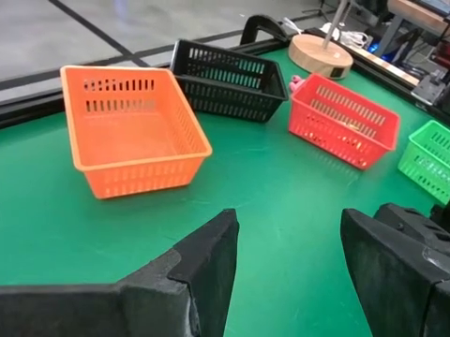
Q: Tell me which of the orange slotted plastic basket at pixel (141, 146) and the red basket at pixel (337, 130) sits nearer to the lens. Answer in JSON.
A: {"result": "orange slotted plastic basket"}
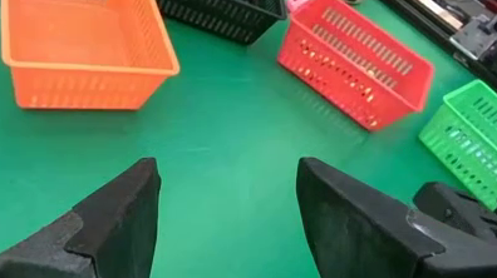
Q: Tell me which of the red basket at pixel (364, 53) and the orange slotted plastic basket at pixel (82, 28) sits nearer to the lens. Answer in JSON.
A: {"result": "orange slotted plastic basket"}
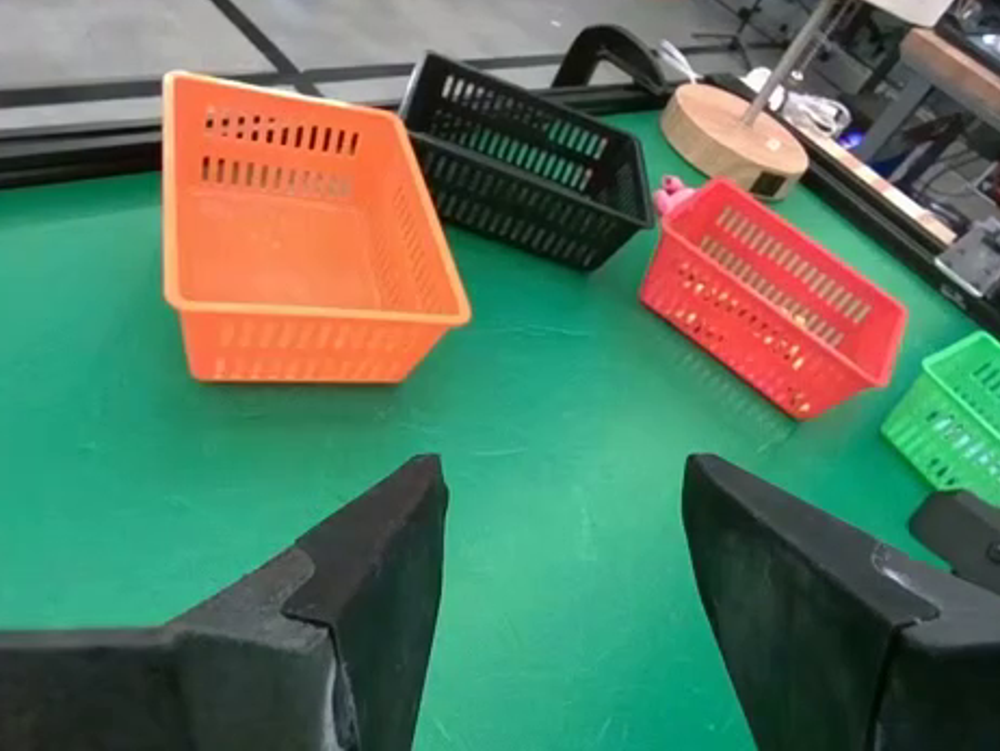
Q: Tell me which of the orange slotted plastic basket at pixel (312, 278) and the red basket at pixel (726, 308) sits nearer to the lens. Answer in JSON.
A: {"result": "orange slotted plastic basket"}
